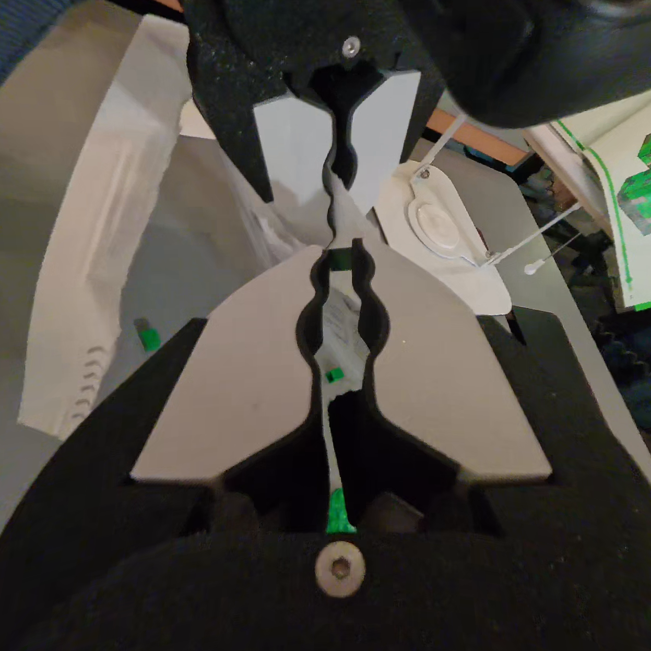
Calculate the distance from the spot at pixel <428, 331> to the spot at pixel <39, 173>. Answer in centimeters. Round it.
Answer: roughly 30 centimeters
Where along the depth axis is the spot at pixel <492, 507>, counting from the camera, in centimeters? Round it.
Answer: roughly 6 centimeters
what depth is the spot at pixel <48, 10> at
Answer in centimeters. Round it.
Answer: roughly 16 centimeters
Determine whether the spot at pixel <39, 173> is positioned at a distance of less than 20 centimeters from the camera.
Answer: no
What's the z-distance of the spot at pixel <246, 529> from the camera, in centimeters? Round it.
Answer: roughly 6 centimeters
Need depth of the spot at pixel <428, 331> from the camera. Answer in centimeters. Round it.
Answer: roughly 9 centimeters
